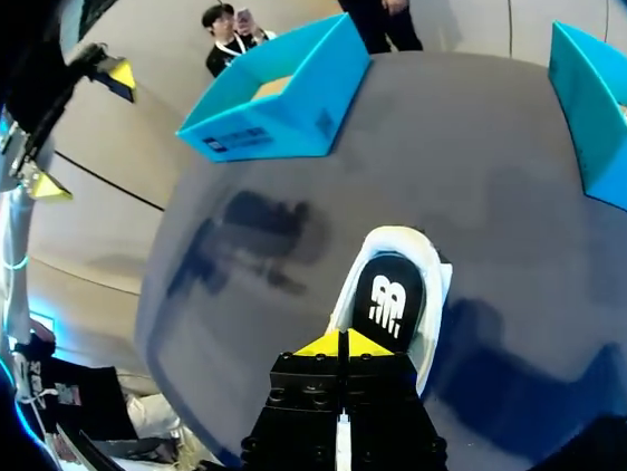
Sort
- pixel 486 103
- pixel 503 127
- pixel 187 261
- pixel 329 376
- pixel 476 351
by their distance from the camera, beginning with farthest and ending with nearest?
pixel 187 261
pixel 486 103
pixel 503 127
pixel 476 351
pixel 329 376

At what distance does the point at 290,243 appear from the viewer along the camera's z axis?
0.351 metres

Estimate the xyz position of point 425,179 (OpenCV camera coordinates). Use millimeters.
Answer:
(145, -76, 276)

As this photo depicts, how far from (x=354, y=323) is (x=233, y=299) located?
0.249 m

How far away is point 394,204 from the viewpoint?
288 millimetres

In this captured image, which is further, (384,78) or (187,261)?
(187,261)

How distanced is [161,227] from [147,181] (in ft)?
2.754

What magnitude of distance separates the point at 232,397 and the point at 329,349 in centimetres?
35.8

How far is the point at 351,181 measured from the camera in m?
0.333

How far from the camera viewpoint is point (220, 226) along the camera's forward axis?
46.1 centimetres

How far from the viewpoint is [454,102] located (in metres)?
0.289

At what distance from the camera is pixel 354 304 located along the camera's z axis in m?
0.199

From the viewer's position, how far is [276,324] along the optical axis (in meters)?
0.319

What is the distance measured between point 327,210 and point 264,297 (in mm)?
160

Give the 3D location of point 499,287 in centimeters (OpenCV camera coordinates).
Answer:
(19.9, 5.6, 19.2)

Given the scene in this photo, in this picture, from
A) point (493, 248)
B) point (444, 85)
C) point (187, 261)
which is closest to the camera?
point (493, 248)

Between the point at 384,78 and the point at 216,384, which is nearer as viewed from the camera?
the point at 216,384

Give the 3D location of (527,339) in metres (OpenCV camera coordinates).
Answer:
(0.225, 0.112, 0.154)

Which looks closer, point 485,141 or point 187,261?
point 485,141

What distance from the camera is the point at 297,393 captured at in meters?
0.064

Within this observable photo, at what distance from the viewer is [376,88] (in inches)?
14.98

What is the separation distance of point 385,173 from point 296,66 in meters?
0.442

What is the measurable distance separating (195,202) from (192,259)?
0.529 feet
